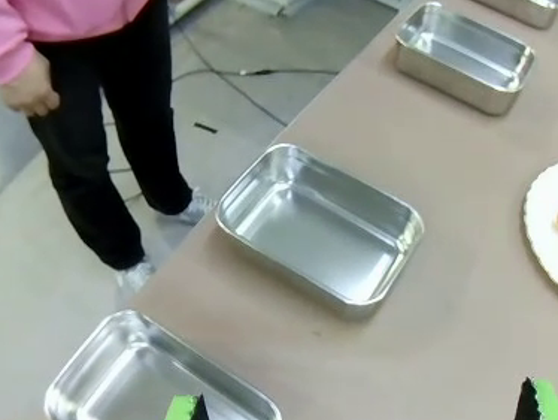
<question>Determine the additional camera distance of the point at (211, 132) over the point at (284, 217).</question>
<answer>1.23 metres</answer>
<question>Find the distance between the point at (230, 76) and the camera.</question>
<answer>1.96 metres</answer>
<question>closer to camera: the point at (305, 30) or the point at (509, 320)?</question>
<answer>The point at (509, 320)</answer>
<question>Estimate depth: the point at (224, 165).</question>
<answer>1.73 metres</answer>
